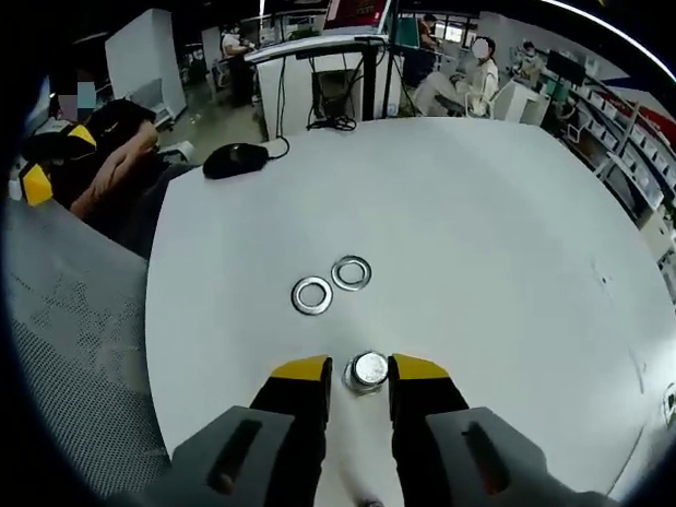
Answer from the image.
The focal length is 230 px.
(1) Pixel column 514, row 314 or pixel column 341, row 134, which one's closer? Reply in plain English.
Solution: That's pixel column 514, row 314.
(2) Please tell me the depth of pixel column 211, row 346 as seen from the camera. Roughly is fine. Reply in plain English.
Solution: Approximately 16 cm.
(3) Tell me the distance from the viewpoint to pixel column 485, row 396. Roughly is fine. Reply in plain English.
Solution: The depth is 13 cm.
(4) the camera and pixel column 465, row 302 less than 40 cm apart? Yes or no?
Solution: yes
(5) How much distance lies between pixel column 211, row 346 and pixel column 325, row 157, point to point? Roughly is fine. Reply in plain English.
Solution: I get 28 cm.
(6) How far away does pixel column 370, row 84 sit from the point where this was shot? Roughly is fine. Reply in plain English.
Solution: Somewhere near 51 cm.
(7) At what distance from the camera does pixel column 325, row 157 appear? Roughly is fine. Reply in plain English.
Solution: That's 32 cm.
